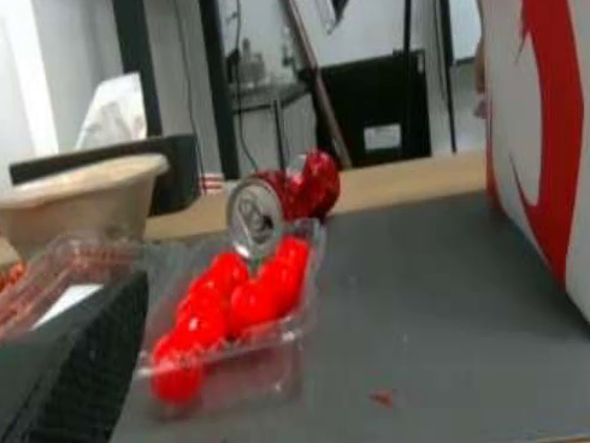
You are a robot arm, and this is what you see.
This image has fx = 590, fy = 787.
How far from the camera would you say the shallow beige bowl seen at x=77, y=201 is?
54.4 centimetres

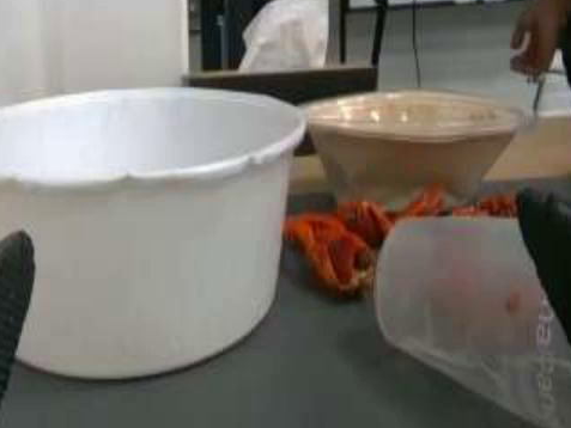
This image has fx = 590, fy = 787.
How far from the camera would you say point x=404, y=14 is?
253.1 centimetres

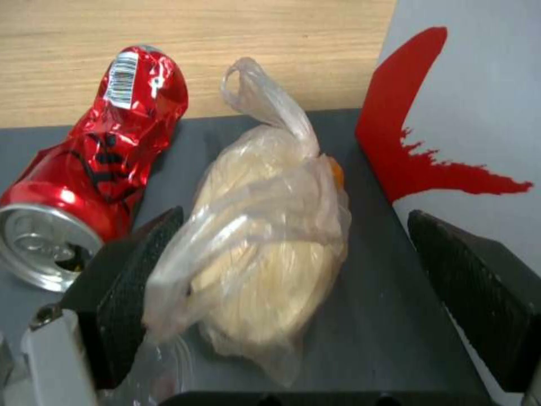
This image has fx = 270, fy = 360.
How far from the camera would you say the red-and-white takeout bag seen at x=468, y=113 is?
12.8 centimetres

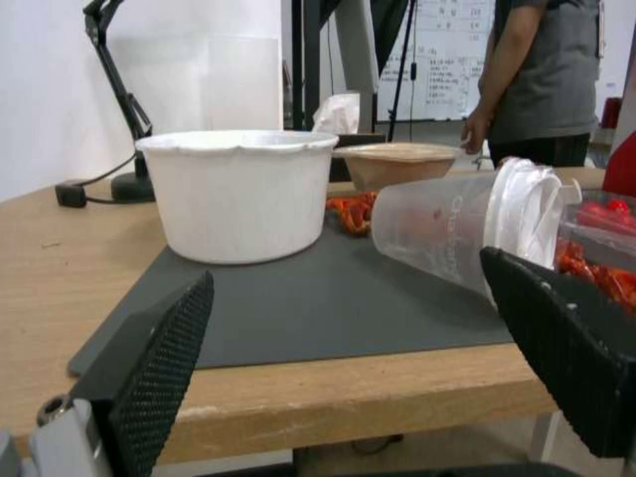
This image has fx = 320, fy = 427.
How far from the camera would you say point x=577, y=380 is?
7.7 centimetres

